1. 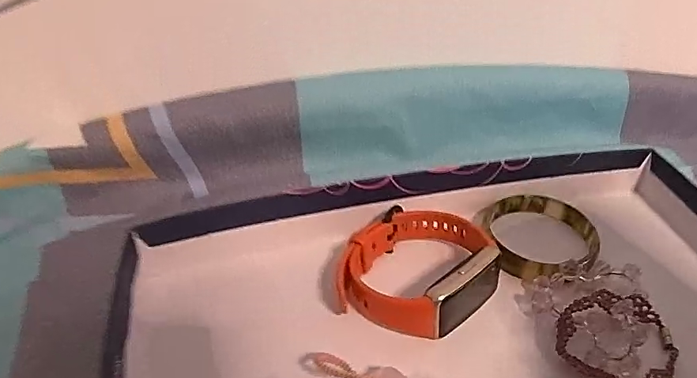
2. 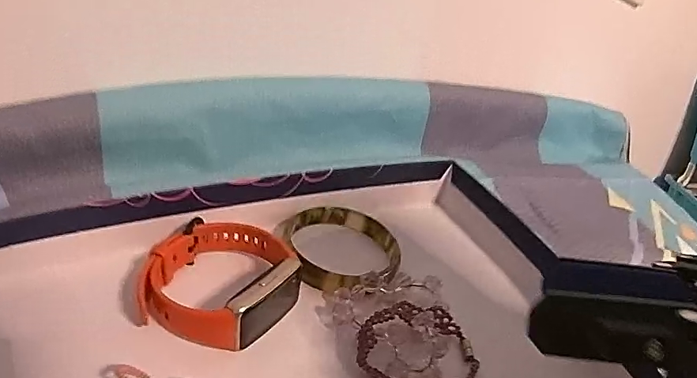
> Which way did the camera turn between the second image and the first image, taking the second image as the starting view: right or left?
left
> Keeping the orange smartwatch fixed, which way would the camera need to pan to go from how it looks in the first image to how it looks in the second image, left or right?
right
